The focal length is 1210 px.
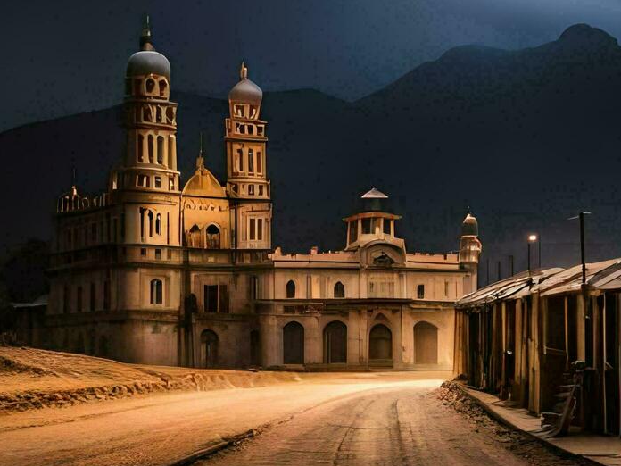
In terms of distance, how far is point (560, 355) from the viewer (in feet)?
93.0

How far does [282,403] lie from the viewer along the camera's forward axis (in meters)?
38.9

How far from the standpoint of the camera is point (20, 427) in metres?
27.8

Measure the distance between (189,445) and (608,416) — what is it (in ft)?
26.7

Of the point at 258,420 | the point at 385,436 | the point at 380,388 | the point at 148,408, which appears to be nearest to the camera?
the point at 385,436

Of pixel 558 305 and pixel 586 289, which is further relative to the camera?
pixel 558 305

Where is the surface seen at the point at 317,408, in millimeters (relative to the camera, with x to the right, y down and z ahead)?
(206, 5157, 35753)

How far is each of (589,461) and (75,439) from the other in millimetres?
10245

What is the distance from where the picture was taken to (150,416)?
31.5 metres

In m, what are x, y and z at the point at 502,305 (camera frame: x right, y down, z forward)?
(5.94, 2.26, 37.16)

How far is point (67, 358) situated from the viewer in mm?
52962

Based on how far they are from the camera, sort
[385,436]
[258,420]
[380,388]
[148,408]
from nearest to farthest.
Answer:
1. [385,436]
2. [258,420]
3. [148,408]
4. [380,388]

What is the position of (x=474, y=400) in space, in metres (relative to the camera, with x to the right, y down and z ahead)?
(5.01, 5.14, 36.86)

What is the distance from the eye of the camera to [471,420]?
3076cm

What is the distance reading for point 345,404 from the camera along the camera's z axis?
125ft

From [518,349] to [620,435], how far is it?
10.7 m

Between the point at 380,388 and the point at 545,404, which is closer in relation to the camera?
the point at 545,404

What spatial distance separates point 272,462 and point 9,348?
33.0m

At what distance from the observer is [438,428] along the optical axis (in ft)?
89.8

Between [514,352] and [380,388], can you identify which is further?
[380,388]

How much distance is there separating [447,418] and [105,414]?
896 centimetres

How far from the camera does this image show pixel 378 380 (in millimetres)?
69043

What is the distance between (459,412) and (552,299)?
6.51 meters
